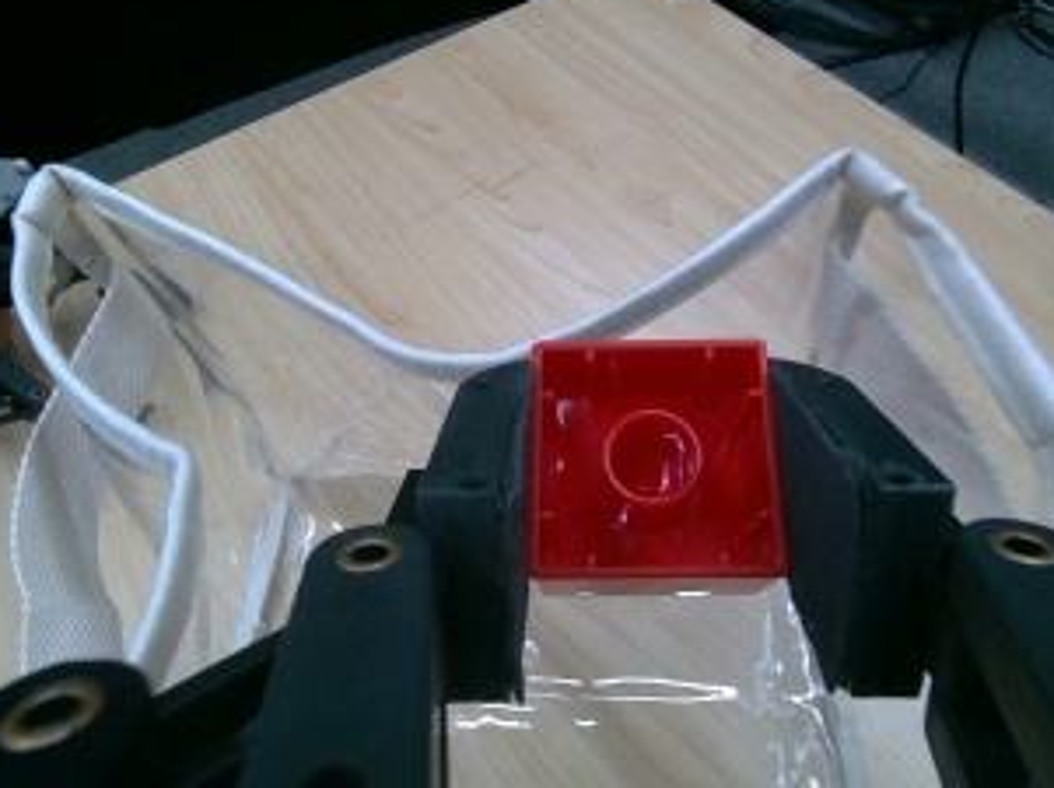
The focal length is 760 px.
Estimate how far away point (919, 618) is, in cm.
7.4
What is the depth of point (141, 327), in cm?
21.8
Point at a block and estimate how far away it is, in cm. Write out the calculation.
Pixel: (649, 460)
Edge pixels: (656, 341), (656, 576)
Size in the image = 576 - 341 = 235 px
Actual size: about 3.0 cm
Depth = focal length * actual size / size in the image = 760 * 3.0 / 235 = 9.7 cm
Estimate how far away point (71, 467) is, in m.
0.20
